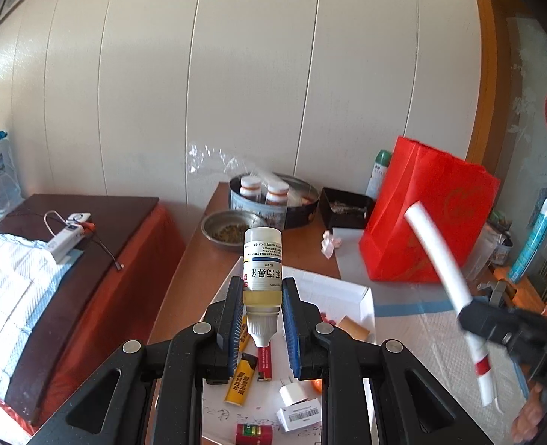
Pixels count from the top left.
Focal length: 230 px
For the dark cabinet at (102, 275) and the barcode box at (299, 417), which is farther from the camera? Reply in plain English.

Seen from the camera, of the dark cabinet at (102, 275) and the barcode box at (299, 417) the further one is the dark cabinet.

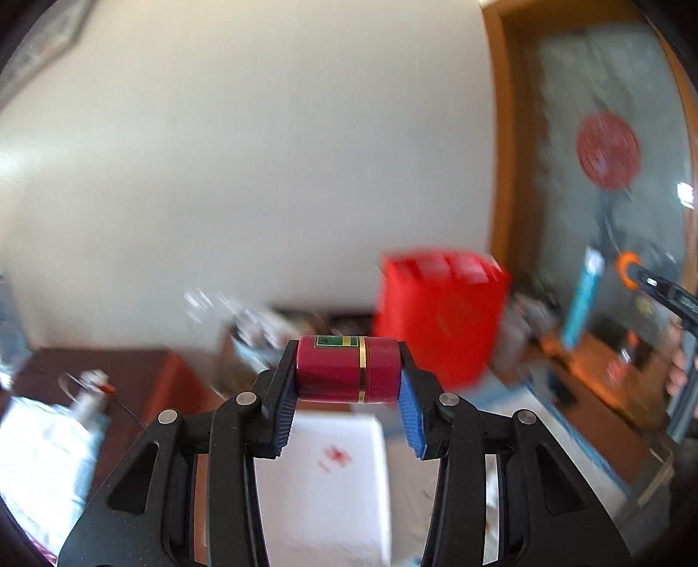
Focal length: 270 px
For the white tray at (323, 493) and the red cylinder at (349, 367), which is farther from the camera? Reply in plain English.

Seen from the camera, of the white tray at (323, 493) and the red cylinder at (349, 367) the further one is the white tray.

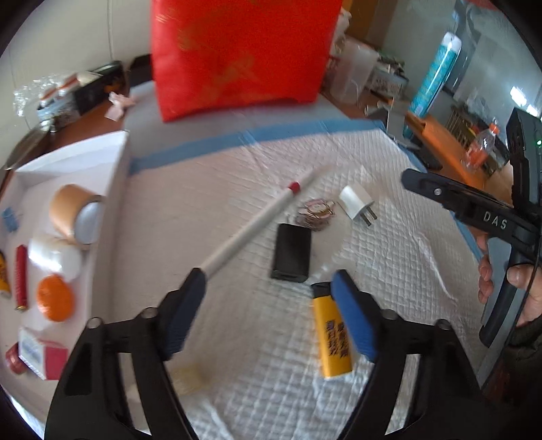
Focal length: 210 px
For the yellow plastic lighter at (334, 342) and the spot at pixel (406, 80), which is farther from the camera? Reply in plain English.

Seen from the camera, of the yellow plastic lighter at (334, 342) and the spot at pixel (406, 80) the further one is the spot at pixel (406, 80).

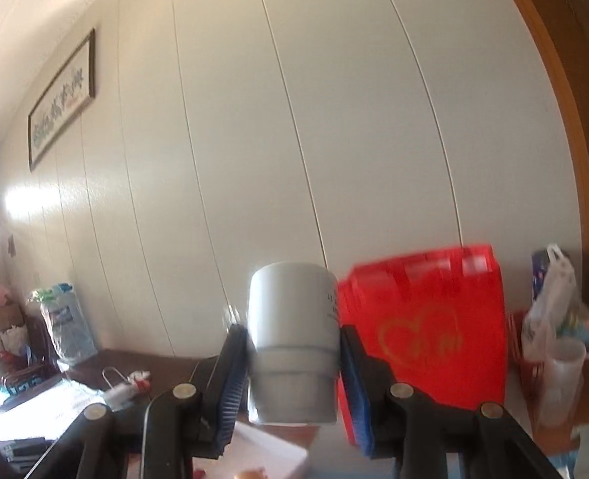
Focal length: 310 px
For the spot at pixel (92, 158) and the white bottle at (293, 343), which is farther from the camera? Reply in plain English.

Seen from the camera, of the spot at pixel (92, 158) and the white bottle at (293, 343) the further one is the spot at pixel (92, 158).

